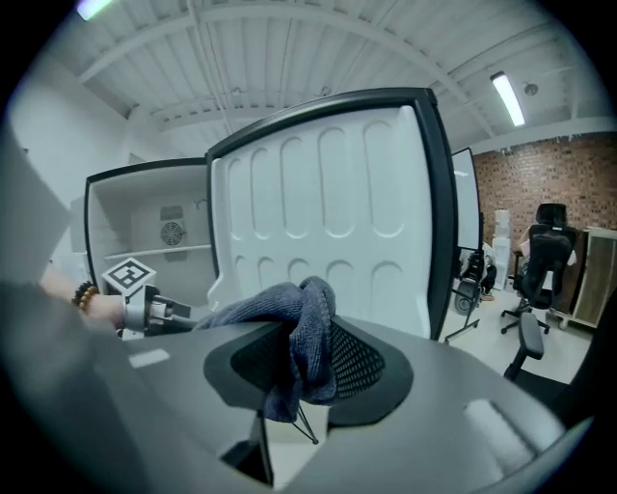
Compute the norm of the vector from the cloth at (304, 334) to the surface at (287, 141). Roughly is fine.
0.24m
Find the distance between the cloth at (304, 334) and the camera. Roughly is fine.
0.08m
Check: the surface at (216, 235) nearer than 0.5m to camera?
Yes
